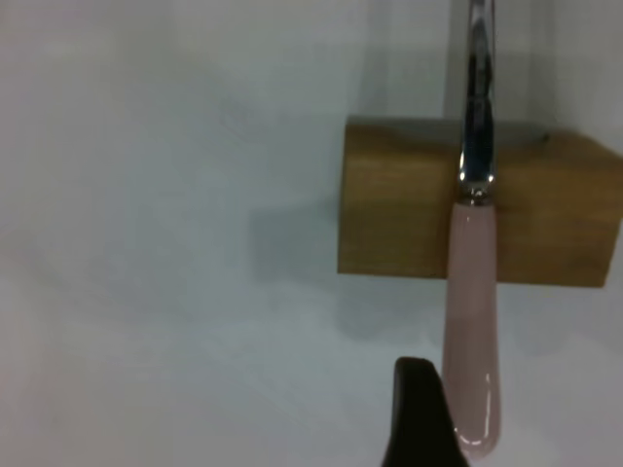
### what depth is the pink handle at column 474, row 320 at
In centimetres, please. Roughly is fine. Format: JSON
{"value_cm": 14}

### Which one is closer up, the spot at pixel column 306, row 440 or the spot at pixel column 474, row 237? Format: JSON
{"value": "spot at pixel column 474, row 237"}

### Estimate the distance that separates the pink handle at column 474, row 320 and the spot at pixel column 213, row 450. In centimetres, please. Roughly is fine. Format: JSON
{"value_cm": 12}

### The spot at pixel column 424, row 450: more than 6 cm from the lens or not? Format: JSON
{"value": true}

